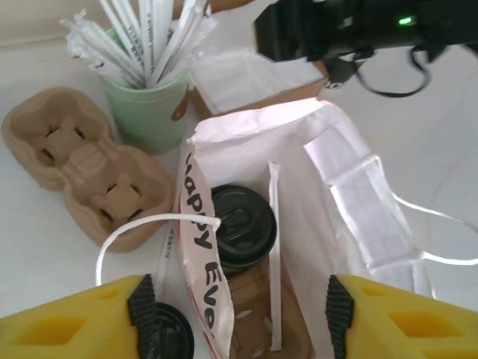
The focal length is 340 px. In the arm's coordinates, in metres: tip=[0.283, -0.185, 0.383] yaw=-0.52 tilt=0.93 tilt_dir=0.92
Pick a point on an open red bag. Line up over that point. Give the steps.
Open red bag: at (346, 174)
Spot straight below the gripper: (204, 317)
Gap right in the picture ≈ 0.108 m
Gap up in the picture ≈ 0.102 m
Picture right, in the arm's axes = (cos(yaw), sin(yaw)) = (cos(-0.52), sin(-0.52)) = (0.868, -0.497)
Picture up, in the arm's axes = (-sin(yaw), cos(yaw)) = (0.497, 0.868)
Move = gap right × picture right + gap up × picture up = 0.108 × (0.868, -0.497) + 0.102 × (0.497, 0.868) = (0.144, 0.035) m
New position = tip + move = (0.283, -0.185) + (0.144, 0.035) = (0.427, -0.150) m
Distance to move = √(0.144² + 0.035²) = 0.148 m
Lined up already (within 0.02 m)? 0.148 ≥ 0.02, so no
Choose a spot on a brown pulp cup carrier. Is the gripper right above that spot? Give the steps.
Brown pulp cup carrier: at (86, 165)
Spot straight below the gripper: (204, 317)
Gap right in the picture ≈ -0.128 m
Gap up in the picture ≈ 0.164 m
Picture right, in the arm's axes = (cos(yaw), sin(yaw)) = (cos(-0.52), sin(-0.52)) = (0.868, -0.497)
Picture up, in the arm's axes = (-sin(yaw), cos(yaw)) = (0.497, 0.868)
Move = gap right × picture right + gap up × picture up = -0.128 × (0.868, -0.497) + 0.164 × (0.497, 0.868) = (-0.030, 0.206) m
New position = tip + move = (0.283, -0.185) + (-0.030, 0.206) = (0.253, 0.021) m
Distance to move = √((-0.030)² + 0.206²) = 0.208 m
Lined up (within 0.02 m)? 0.208 ≥ 0.02, so no
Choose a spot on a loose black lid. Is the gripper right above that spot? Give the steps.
Loose black lid: at (168, 335)
Spot straight below the gripper: (204, 317)
Gap right in the picture ≈ -0.024 m
Gap up in the picture ≈ -0.008 m
Picture right, in the arm's axes = (cos(yaw), sin(yaw)) = (cos(-0.52), sin(-0.52)) = (0.868, -0.497)
Picture up, in the arm's axes = (-sin(yaw), cos(yaw)) = (0.497, 0.868)
Move = gap right × picture right + gap up × picture up = -0.024 × (0.868, -0.497) + (-0.008) × (0.497, 0.868) = (-0.025, 0.005) m
New position = tip + move = (0.283, -0.185) + (-0.025, 0.005) = (0.258, -0.180) m
Distance to move = √((-0.025)² + 0.005²) = 0.025 m
Lined up (within 0.02 m)? 0.025 ≥ 0.02, so no
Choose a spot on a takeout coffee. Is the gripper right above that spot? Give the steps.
Takeout coffee: at (242, 226)
Spot straight below the gripper: (204, 317)
Gap right in the picture ≈ 0.044 m
Gap up in the picture ≈ 0.090 m
Picture right, in the arm's axes = (cos(yaw), sin(yaw)) = (cos(-0.52), sin(-0.52)) = (0.868, -0.497)
Picture up, in the arm's axes = (-sin(yaw), cos(yaw)) = (0.497, 0.868)
Move = gap right × picture right + gap up × picture up = 0.044 × (0.868, -0.497) + 0.090 × (0.497, 0.868) = (0.083, 0.056) m
New position = tip + move = (0.283, -0.185) + (0.083, 0.056) = (0.366, -0.129) m
Distance to move = √(0.083² + 0.056²) = 0.100 m
Lined up (within 0.02 m)? 0.100 ≥ 0.02, so no
